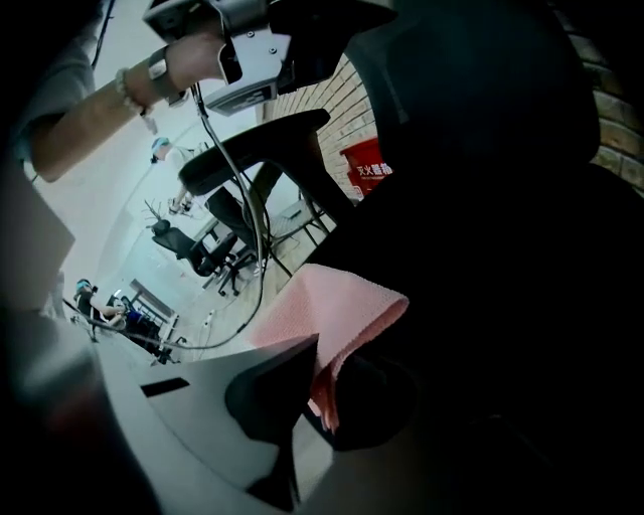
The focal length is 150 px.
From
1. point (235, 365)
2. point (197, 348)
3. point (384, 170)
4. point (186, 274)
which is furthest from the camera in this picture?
point (186, 274)

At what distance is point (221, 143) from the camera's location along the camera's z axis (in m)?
0.121

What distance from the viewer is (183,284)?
2.183 metres

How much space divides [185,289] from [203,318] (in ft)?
4.098

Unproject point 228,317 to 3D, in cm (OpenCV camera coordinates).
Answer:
(-91.9, 56.1, 126.4)

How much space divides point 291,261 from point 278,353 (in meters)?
1.280

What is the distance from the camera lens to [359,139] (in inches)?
28.52

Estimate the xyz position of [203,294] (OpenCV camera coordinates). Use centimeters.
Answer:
(-208.8, 61.1, 218.5)

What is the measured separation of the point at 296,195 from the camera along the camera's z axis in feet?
6.223

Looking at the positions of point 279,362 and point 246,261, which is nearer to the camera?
point 279,362

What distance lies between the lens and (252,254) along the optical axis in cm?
182.5

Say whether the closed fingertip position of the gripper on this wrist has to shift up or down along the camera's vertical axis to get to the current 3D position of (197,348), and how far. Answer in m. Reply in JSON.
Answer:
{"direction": "down", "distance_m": 0.849}

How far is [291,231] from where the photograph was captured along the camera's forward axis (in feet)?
2.205

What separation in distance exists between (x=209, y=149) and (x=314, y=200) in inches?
6.21

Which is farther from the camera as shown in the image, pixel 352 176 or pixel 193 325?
pixel 193 325

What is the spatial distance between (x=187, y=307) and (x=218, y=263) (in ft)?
6.422

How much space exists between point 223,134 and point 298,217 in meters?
1.961

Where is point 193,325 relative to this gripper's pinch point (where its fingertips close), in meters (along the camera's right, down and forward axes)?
(-1.768, 0.849, 1.476)

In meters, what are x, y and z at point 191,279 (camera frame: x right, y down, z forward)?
(-2.429, 0.370, 2.242)

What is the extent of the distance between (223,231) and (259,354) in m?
2.160

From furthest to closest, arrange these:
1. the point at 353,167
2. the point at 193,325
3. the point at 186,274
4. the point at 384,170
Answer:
the point at 186,274 → the point at 193,325 → the point at 353,167 → the point at 384,170

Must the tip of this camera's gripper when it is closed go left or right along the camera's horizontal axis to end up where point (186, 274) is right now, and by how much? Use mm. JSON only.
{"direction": "left", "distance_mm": 2487}

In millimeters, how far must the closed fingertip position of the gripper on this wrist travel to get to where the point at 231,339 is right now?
1301

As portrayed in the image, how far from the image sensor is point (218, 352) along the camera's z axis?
976 mm

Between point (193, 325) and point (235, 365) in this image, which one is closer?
point (235, 365)

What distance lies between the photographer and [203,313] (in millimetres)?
1651

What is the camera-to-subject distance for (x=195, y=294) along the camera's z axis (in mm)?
2315
